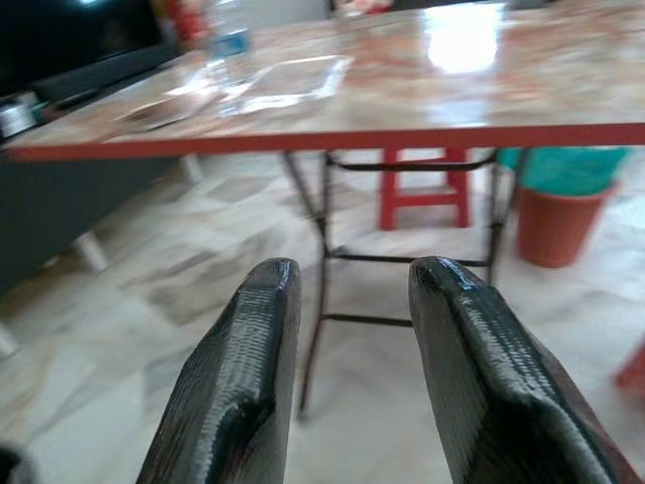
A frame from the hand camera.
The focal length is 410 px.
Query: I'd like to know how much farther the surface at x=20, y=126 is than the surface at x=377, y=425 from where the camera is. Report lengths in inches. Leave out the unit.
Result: 8.1
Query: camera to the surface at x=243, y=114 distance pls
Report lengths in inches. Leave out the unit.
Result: 17.0
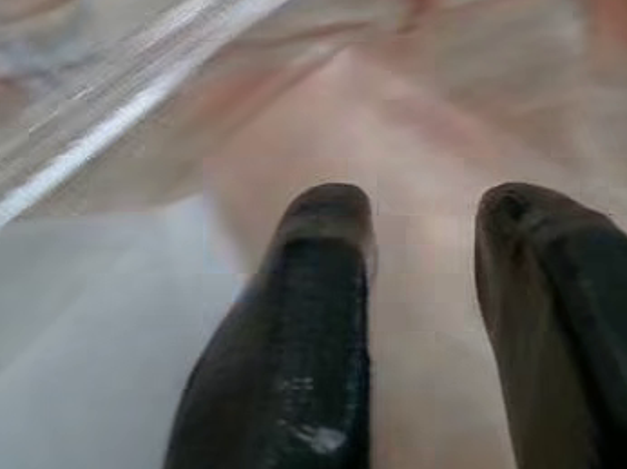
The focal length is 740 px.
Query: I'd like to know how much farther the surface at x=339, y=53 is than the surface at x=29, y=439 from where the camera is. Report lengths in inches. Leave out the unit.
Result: 2.0
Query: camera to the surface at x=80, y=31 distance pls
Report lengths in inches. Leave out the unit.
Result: 7.1
